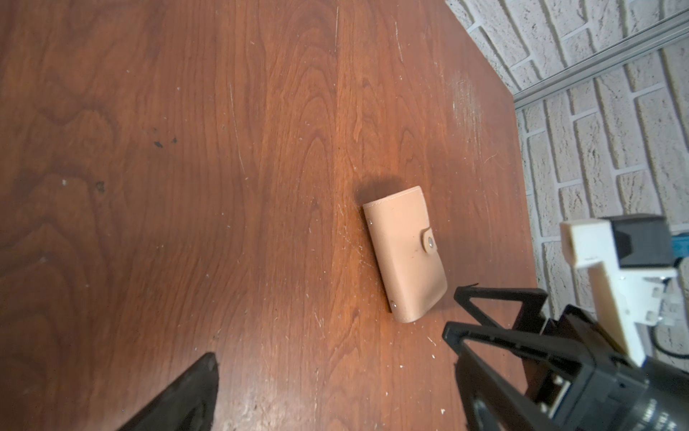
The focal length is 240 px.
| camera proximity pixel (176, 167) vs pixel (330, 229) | pixel (176, 167) |
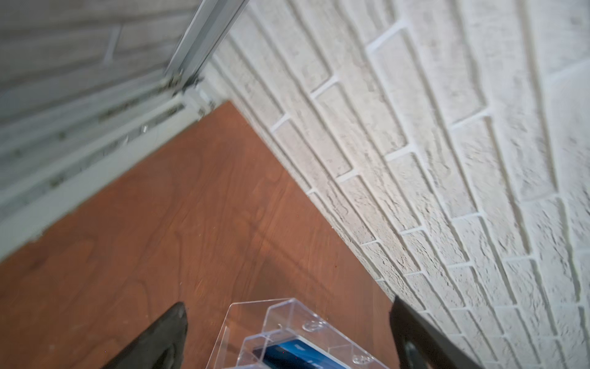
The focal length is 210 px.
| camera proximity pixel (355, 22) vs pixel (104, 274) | pixel (104, 274) |
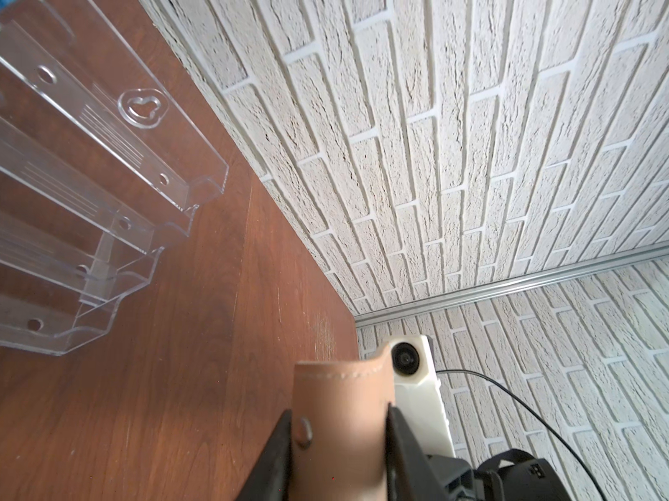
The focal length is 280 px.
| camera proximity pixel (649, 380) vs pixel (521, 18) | pixel (521, 18) |
